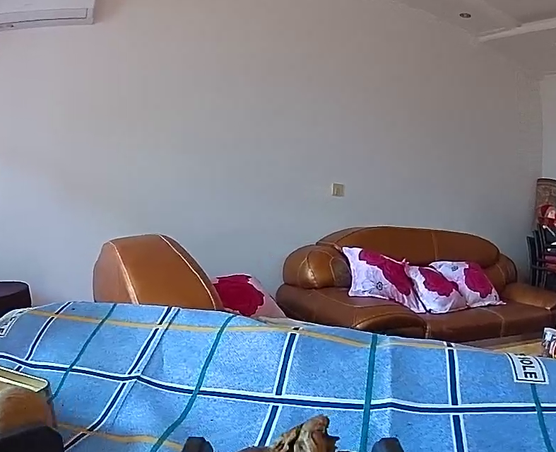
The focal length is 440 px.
point (325,288) range from camera: 2.56 m
point (468,165) range from camera: 3.56 m
point (46,55) range from camera: 2.24 m
point (417,170) range from camera: 3.33 m
